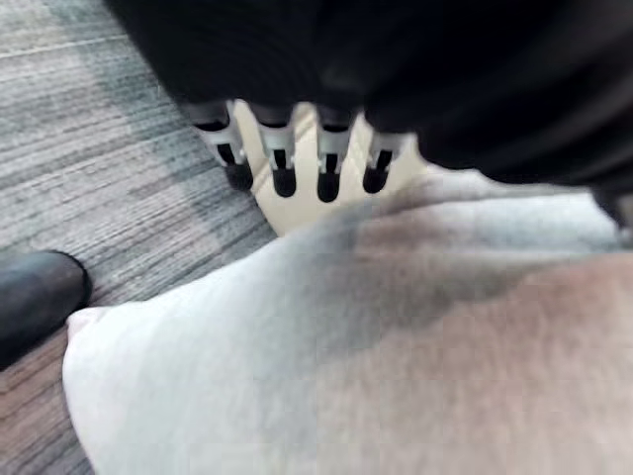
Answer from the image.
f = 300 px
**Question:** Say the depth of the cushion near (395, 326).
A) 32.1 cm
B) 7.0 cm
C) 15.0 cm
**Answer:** B

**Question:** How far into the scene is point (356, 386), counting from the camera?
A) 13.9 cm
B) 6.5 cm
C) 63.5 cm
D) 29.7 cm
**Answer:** B

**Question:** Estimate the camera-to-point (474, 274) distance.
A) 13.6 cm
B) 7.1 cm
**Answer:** B

